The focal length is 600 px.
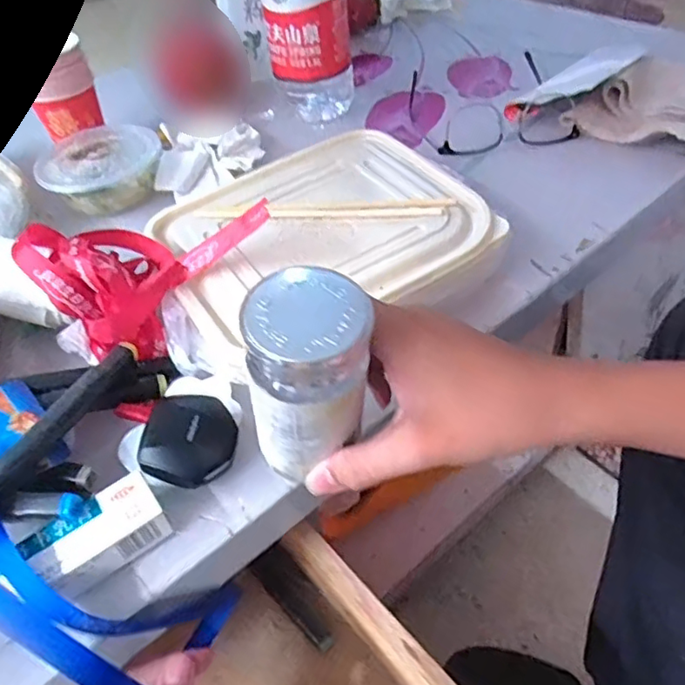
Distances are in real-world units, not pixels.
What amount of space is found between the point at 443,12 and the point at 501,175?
397 mm

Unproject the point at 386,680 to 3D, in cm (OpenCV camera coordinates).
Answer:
(3.1, 23.8, 42.3)

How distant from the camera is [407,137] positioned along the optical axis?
598mm

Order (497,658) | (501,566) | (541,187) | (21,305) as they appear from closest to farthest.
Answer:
(21,305) < (541,187) < (497,658) < (501,566)

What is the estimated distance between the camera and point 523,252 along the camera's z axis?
462mm

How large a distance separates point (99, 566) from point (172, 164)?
37.8 cm

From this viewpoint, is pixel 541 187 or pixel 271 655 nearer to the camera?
pixel 271 655

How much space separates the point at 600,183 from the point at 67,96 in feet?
1.63

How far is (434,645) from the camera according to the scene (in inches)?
25.47

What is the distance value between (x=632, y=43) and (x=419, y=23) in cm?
26.8

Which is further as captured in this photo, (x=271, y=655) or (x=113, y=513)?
(x=271, y=655)

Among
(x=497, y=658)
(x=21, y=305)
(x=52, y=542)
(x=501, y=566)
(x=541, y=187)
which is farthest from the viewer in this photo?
(x=501, y=566)

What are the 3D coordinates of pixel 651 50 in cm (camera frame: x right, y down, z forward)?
(33.2, -31.5, 64.4)

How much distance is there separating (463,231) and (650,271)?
0.36 m

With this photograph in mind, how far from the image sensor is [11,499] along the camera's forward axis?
12.20 inches

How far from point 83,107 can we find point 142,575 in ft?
1.52

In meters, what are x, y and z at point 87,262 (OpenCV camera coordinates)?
(-0.165, -0.052, 0.385)

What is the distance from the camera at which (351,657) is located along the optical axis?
43.0cm

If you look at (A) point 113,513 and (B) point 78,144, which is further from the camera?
(B) point 78,144

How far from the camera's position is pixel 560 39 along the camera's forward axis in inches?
29.08

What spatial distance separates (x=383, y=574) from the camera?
2.314 ft

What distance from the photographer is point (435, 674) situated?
1.178ft

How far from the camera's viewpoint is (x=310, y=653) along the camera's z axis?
16.97 inches
